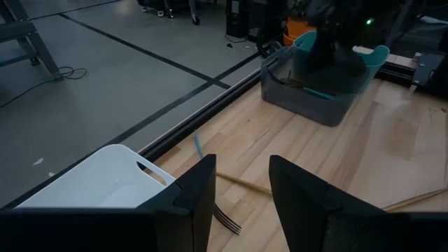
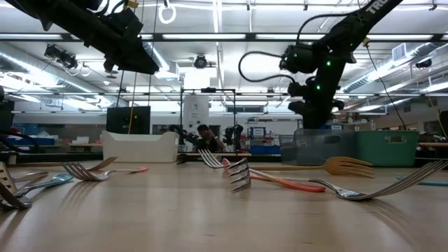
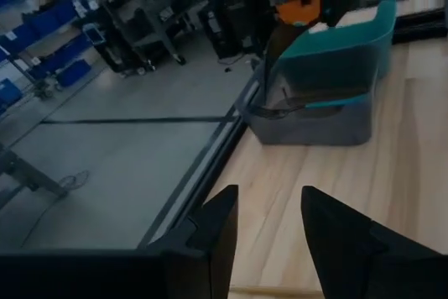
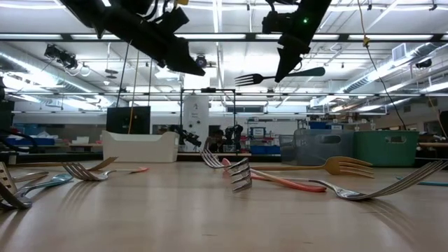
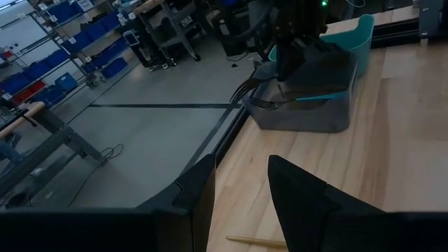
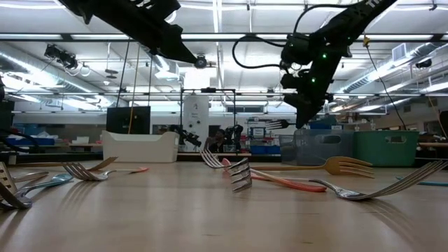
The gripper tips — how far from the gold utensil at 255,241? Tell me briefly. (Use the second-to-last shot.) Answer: Roughly 248 mm.
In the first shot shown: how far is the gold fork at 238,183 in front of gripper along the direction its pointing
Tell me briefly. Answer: About 204 mm along the axis.
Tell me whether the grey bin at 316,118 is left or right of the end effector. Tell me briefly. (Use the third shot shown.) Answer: Right, I think.
